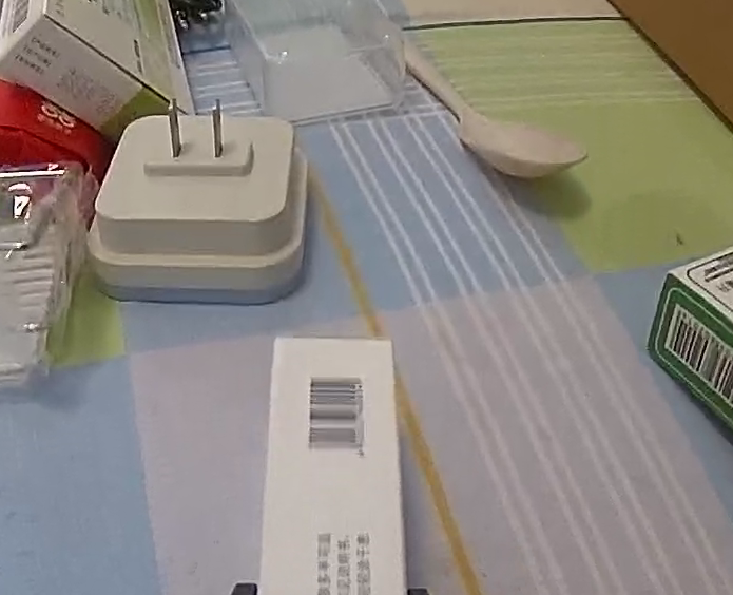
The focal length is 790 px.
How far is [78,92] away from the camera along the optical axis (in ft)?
0.81

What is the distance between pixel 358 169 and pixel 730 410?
151 millimetres

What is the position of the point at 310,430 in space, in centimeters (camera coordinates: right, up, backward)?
(-1.1, -2.6, -15.1)

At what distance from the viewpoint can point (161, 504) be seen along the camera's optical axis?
182 mm

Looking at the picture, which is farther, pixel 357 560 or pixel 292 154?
pixel 292 154

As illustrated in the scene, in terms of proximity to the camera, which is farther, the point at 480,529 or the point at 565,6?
the point at 565,6

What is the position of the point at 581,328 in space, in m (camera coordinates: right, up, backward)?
(0.065, -0.008, -0.233)

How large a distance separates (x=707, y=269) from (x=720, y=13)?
16.8cm

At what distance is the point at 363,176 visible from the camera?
0.28 metres

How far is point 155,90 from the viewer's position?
25.8 centimetres

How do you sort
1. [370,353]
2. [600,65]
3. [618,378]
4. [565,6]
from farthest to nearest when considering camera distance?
1. [565,6]
2. [600,65]
3. [618,378]
4. [370,353]

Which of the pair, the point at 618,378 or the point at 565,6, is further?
the point at 565,6

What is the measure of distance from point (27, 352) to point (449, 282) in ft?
0.41

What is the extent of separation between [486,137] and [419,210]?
4.4 cm

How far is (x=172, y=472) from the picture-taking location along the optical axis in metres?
0.19

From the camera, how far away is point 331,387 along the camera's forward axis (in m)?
0.16

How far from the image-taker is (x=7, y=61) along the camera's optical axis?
230 millimetres

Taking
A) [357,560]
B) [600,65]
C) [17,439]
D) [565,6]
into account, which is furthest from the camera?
[565,6]

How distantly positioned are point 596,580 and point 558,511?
2.1 centimetres

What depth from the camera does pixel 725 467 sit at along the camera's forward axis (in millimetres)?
200

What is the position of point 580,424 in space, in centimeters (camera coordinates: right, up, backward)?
(5.9, -3.4, -20.7)

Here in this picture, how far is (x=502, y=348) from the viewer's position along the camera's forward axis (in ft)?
0.74

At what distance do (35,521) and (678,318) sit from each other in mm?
180
